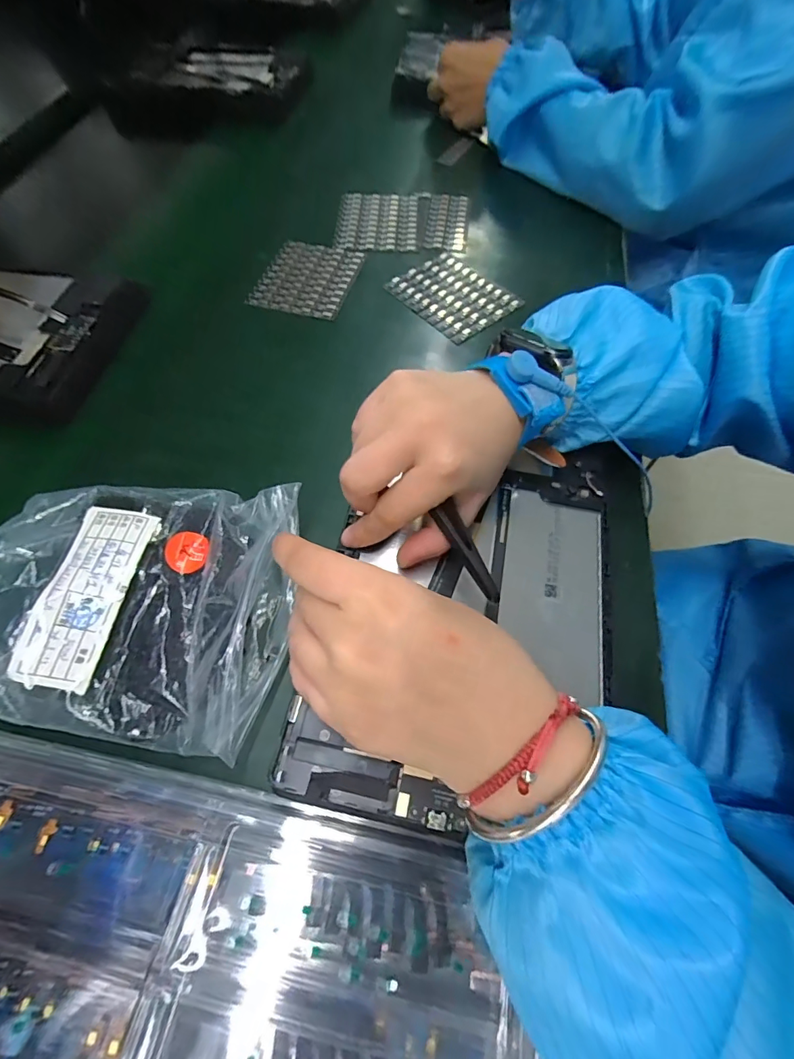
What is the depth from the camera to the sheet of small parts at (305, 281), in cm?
40.7
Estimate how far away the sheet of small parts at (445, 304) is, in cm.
39.7
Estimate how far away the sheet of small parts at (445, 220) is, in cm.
45.5
